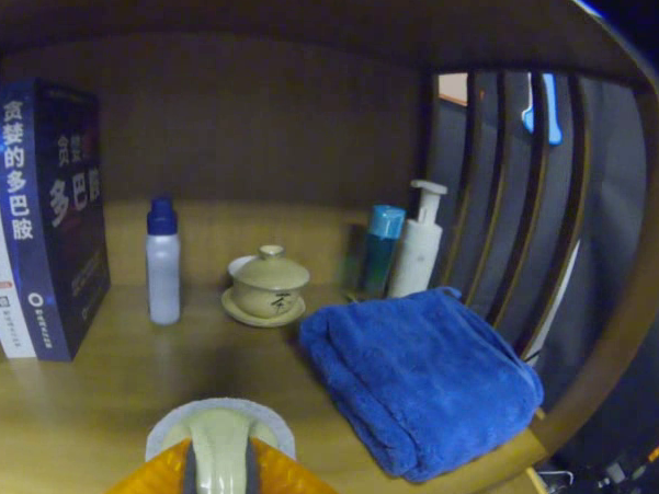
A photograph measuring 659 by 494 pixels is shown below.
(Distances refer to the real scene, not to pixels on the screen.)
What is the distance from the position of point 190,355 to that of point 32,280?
0.155 metres

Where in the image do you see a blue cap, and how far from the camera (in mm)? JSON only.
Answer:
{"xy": [162, 216], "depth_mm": 294}

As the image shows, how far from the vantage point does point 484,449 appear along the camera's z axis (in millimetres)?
200

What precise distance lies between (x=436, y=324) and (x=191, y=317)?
243mm

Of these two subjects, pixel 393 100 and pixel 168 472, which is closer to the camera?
pixel 168 472

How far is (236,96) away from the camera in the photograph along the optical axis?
36.0 centimetres

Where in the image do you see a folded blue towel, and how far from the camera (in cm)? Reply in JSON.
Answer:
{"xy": [419, 378], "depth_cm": 22.7}

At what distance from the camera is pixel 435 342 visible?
11.29 inches

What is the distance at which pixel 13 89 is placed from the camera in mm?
150

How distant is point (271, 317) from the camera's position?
0.340 m

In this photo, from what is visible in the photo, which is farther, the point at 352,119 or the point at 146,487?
the point at 352,119

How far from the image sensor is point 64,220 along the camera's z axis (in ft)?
0.763

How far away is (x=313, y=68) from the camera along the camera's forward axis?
377 mm

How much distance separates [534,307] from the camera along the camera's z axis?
0.294 m

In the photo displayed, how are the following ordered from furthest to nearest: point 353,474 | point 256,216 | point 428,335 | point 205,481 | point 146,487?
point 256,216, point 428,335, point 353,474, point 205,481, point 146,487

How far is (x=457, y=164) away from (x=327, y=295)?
0.858 feet

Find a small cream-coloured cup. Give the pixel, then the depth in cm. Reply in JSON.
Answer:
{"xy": [222, 425], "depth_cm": 13.2}

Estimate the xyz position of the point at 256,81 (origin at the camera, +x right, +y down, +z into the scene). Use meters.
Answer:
(-0.065, -0.217, 0.361)

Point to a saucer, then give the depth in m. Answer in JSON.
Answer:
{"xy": [264, 322], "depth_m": 0.336}

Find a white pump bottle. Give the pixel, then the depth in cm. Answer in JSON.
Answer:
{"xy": [419, 241], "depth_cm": 40.3}

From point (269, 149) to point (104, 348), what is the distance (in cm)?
29.8

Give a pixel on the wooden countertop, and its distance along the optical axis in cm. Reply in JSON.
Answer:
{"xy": [41, 439], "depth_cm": 14.6}

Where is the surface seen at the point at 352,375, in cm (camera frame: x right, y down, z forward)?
(2.0, 10.2, 24.2)
